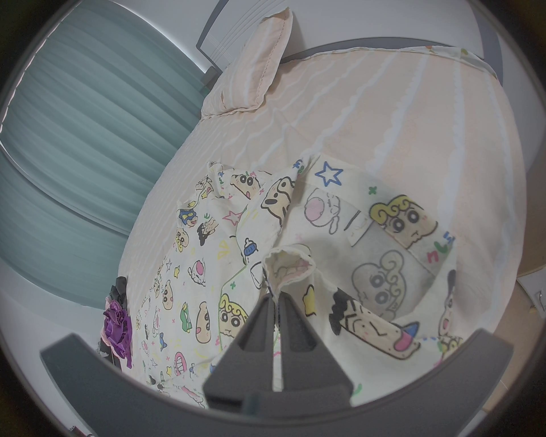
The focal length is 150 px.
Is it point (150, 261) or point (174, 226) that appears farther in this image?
point (150, 261)

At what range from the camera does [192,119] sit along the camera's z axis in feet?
3.740

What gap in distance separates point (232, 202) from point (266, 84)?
0.403m

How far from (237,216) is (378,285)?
0.537 feet

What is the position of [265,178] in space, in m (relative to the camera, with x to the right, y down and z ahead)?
(-0.009, -0.050, 0.178)

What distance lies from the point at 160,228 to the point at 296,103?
0.510m

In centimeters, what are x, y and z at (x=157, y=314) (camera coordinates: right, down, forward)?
(-25.5, 21.1, 23.4)

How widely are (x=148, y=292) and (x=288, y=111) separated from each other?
0.542m

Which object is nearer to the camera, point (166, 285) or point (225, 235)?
point (225, 235)

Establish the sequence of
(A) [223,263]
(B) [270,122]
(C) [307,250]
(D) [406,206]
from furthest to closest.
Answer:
1. (B) [270,122]
2. (A) [223,263]
3. (C) [307,250]
4. (D) [406,206]

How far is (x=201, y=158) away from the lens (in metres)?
0.407

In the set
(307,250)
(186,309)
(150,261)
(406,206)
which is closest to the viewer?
(406,206)

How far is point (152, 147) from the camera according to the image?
3.292 ft

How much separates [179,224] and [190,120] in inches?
56.36

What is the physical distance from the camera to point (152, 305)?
259mm

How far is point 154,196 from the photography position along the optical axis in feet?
2.406

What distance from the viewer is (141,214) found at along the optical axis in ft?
2.804

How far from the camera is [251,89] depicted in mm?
347

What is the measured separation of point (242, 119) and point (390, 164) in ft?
1.232

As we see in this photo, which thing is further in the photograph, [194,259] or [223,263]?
[194,259]

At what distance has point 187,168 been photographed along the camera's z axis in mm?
464

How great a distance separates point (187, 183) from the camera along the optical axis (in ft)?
1.288

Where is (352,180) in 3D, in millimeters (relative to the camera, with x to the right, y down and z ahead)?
(69, -33, 116)
